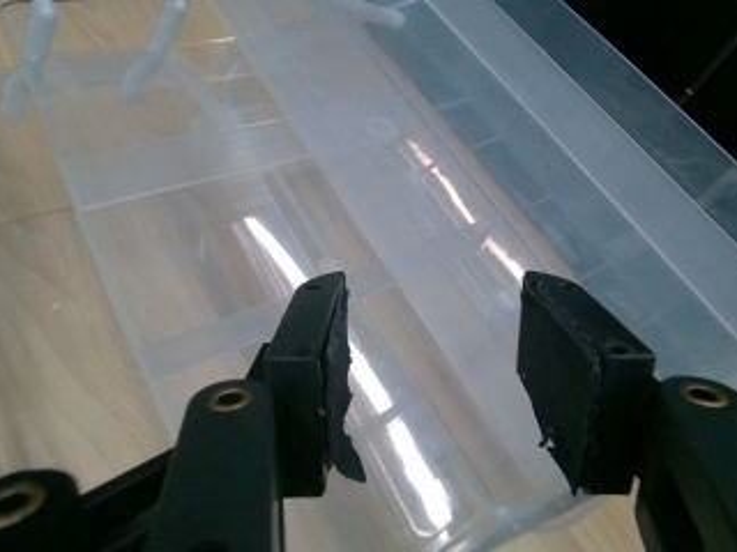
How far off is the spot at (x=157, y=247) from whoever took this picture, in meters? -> I'd estimate 0.339m.
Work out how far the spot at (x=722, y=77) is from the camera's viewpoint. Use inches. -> That's 62.8in.
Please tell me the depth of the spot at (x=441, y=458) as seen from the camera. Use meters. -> 0.298m, roughly.
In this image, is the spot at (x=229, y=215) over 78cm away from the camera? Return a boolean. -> false
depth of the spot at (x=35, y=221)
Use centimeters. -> 33.3cm.
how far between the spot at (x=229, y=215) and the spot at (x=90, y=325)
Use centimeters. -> Straight line: 11.3cm.
